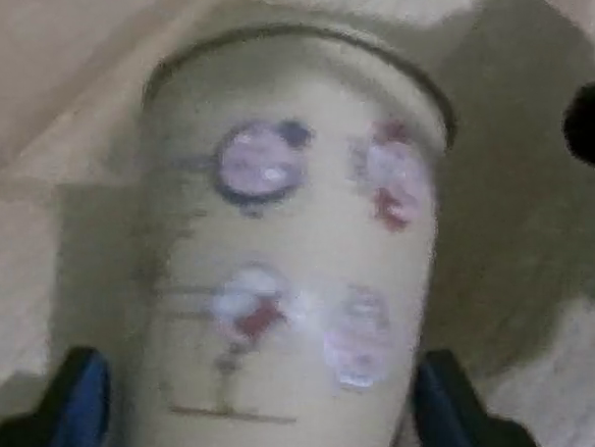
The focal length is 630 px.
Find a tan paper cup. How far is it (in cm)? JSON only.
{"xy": [284, 263], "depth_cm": 9.9}
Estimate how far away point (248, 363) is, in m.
0.09
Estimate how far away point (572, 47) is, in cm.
19.9
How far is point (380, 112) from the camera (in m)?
0.11
